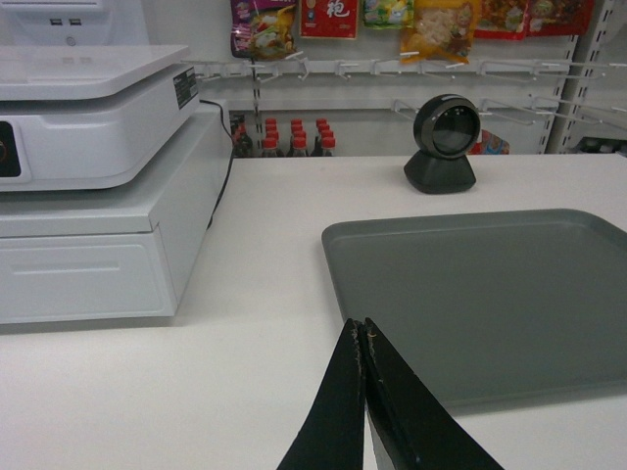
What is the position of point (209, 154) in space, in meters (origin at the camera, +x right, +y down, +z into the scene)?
(-0.140, -0.111, 0.501)

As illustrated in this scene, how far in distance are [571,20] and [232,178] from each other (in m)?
1.01

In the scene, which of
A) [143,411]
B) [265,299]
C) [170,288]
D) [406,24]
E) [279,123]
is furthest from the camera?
[279,123]

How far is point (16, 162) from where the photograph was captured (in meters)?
0.27

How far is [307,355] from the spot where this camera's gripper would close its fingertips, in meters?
0.23

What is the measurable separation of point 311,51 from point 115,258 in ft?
3.09

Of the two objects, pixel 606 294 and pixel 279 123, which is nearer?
pixel 606 294

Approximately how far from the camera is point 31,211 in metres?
0.29

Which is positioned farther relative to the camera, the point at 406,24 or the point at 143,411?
the point at 406,24

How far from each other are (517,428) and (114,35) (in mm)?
662

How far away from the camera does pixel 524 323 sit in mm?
345

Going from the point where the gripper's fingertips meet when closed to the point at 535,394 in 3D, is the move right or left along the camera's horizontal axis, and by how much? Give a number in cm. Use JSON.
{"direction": "right", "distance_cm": 14.4}

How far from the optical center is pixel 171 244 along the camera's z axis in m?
0.33

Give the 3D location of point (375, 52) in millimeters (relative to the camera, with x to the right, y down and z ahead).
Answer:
(153, -522, 1081)

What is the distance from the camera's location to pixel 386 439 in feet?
0.25

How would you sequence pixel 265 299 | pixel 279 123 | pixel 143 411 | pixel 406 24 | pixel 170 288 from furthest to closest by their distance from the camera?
pixel 279 123 → pixel 406 24 → pixel 265 299 → pixel 170 288 → pixel 143 411

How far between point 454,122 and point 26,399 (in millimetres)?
568

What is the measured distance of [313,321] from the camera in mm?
349

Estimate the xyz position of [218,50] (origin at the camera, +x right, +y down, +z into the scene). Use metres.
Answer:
(-0.270, -0.514, 1.055)

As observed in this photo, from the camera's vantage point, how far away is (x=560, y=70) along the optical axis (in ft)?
3.71

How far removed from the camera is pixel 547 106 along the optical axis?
1182 mm

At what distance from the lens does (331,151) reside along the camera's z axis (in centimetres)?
94.1

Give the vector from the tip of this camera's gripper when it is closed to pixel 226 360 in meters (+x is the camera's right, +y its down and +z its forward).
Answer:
(-0.082, 0.071, 0.210)

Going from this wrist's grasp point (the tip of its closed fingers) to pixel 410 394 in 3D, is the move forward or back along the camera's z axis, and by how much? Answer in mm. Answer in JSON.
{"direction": "back", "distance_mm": 27}

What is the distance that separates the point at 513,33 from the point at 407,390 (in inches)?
49.23

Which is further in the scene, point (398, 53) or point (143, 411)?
point (398, 53)

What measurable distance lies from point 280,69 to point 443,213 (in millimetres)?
744
